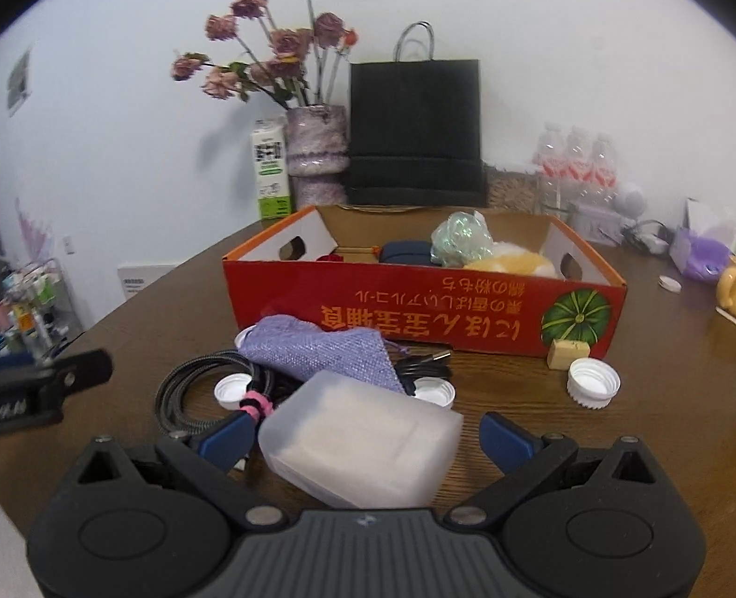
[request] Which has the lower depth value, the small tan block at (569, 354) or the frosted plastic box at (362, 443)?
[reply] The frosted plastic box
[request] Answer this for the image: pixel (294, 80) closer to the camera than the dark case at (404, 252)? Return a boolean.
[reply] False
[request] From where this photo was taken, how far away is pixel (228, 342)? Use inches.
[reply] 11.8 in
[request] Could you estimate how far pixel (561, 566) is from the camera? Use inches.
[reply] 1.4 in
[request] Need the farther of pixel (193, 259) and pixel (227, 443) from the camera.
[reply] Pixel (193, 259)
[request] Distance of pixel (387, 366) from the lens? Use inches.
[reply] 7.4 in
